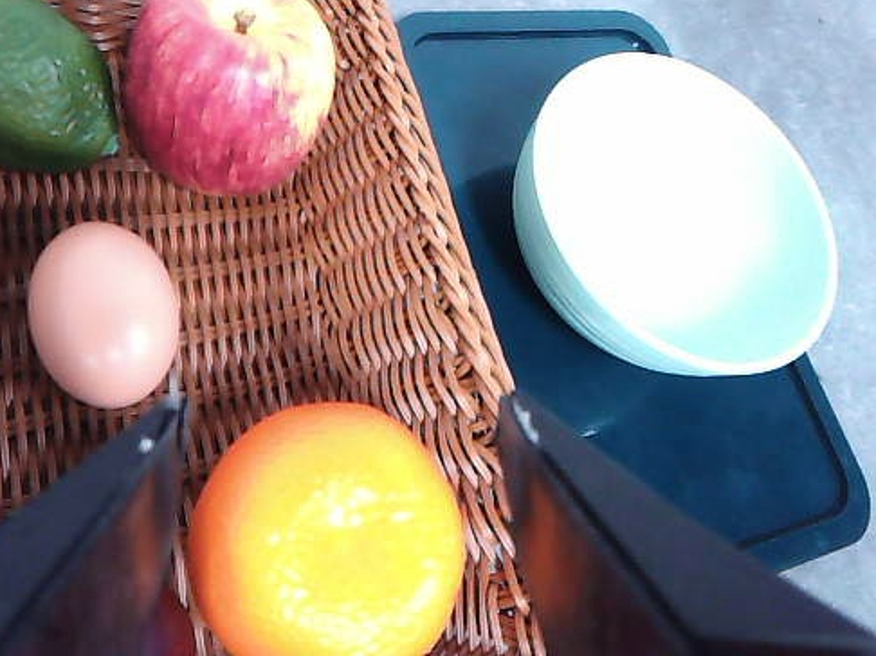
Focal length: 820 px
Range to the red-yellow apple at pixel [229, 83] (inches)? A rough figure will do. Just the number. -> 10
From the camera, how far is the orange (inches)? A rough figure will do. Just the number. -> 8
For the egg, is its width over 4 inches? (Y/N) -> N
